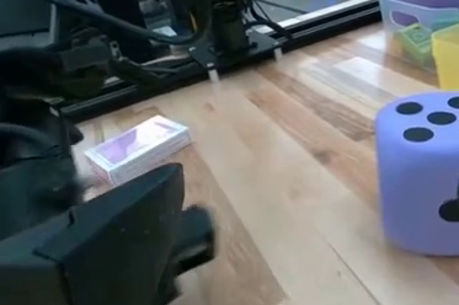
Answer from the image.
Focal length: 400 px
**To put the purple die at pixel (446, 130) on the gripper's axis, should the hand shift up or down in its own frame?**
down

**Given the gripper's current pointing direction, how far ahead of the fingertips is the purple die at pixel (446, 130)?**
0.117 m

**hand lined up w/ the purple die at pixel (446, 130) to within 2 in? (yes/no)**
no

